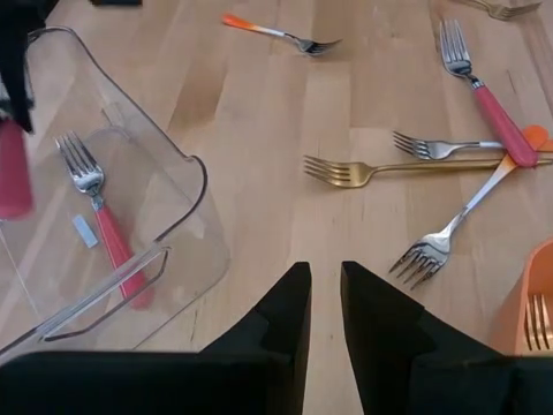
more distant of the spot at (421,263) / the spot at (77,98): the spot at (77,98)
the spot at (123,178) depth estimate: 0.364 m
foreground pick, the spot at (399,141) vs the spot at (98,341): the spot at (98,341)
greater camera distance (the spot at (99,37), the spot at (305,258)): the spot at (99,37)
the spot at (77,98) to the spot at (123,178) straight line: 0.147 m
